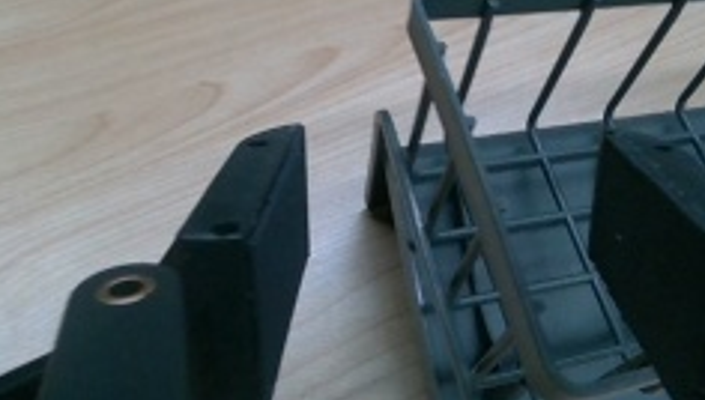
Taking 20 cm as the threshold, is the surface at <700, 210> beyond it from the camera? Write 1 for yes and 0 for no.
0

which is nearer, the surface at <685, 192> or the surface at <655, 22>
the surface at <685, 192>

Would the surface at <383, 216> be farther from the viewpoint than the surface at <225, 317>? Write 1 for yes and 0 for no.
1

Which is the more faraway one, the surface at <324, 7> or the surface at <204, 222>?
the surface at <324, 7>

